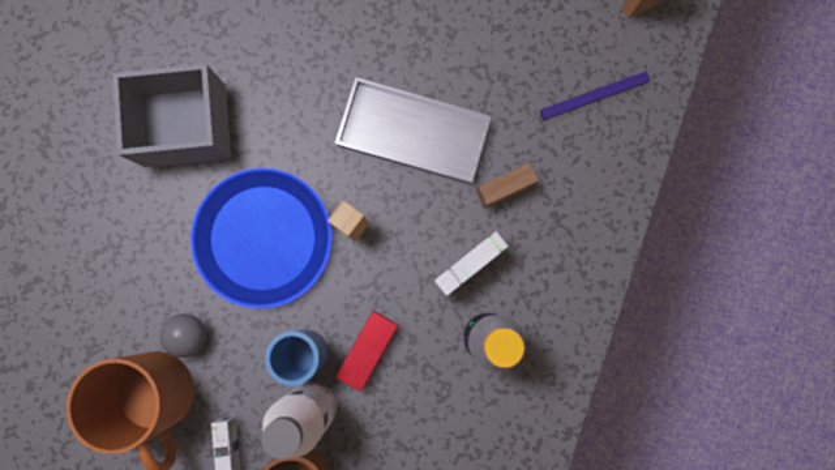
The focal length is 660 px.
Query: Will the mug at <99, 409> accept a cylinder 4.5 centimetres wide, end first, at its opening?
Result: Yes.
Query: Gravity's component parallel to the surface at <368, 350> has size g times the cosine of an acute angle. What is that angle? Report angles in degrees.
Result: 90
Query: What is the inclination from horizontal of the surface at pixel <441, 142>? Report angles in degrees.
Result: 0
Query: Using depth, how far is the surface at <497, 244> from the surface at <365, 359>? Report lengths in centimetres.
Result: 17.0
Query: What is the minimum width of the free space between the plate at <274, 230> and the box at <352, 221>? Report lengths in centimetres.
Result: 0.4
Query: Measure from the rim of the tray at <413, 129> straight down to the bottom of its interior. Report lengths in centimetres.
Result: 1.4
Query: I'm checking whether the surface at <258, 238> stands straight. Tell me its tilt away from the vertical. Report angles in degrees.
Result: 90
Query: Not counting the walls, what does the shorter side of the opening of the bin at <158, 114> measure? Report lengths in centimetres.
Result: 6.9
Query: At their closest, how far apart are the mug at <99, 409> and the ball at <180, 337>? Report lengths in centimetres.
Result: 0.4
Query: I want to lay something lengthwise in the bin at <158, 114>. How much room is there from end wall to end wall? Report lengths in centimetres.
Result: 8.0
